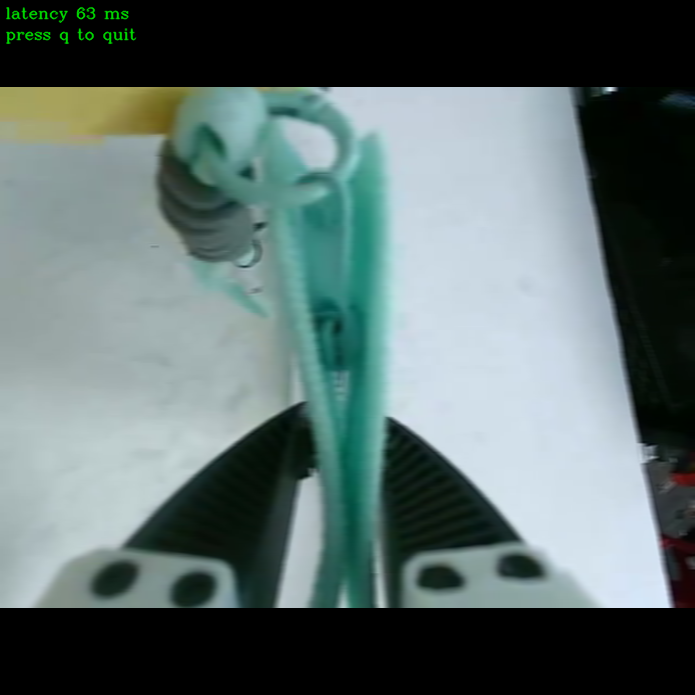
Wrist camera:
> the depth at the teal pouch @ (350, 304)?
0.12 m
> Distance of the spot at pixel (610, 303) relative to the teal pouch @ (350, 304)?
0.42 m
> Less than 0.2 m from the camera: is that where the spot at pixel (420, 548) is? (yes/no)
Yes
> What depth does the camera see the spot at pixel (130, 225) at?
0.26 m
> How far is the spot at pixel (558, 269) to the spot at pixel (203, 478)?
0.40 m
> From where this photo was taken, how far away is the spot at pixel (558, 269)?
0.43 m
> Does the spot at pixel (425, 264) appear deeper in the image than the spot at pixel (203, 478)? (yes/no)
Yes
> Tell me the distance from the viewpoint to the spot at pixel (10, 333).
0.23 m
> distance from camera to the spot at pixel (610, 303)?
0.47 m
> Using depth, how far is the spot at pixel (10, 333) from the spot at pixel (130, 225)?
0.08 m
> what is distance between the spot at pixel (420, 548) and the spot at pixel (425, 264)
0.29 m
